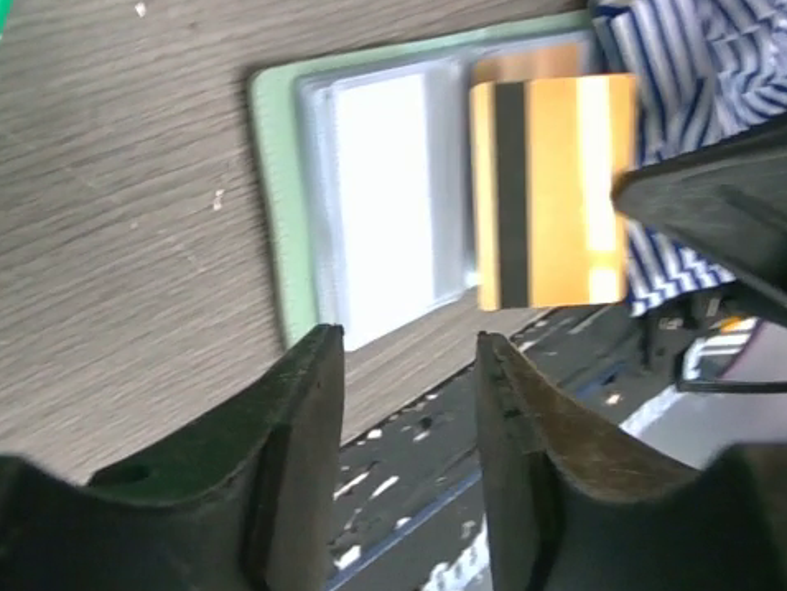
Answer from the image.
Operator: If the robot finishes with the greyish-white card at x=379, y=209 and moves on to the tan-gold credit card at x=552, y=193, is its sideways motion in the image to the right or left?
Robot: Right
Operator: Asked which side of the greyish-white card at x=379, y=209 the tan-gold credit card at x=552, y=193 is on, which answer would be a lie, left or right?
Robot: Left
